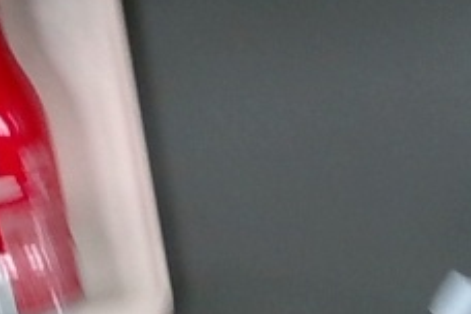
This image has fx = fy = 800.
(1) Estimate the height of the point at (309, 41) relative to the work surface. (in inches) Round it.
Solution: 0 inches
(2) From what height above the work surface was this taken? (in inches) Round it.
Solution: 18 inches
